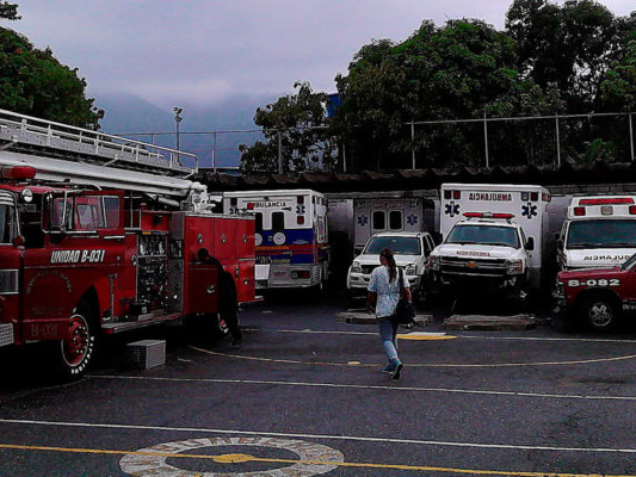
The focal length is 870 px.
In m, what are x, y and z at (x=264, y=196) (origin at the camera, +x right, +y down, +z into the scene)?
(-1.45, -1.14, 23.45)

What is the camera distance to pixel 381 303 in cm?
1172

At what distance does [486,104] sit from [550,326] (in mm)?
20782

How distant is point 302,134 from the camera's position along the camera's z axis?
36.1 meters

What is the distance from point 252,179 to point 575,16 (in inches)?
1081

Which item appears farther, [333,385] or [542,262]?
[542,262]

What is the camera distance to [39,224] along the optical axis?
1065 centimetres

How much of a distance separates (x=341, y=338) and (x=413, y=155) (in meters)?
18.4

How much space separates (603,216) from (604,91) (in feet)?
67.3

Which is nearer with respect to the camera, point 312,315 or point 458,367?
point 458,367

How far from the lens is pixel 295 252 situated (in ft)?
75.9

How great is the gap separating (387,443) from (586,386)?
154 inches

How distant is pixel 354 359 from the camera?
1346 cm

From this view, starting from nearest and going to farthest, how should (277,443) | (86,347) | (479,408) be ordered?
1. (277,443)
2. (479,408)
3. (86,347)

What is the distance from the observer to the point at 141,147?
16645 mm

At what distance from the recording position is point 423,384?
438 inches

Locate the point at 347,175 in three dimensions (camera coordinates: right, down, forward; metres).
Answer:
(0.97, -2.03, 28.19)

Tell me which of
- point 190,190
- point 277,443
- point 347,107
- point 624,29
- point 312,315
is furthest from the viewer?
point 624,29

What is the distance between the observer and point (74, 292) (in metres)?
11.2

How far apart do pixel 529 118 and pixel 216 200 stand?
17120 mm

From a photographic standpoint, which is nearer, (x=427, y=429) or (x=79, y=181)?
(x=427, y=429)

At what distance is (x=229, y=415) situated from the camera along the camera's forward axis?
9.31 m

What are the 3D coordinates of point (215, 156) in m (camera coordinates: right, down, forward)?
(-4.22, -3.36, 35.67)
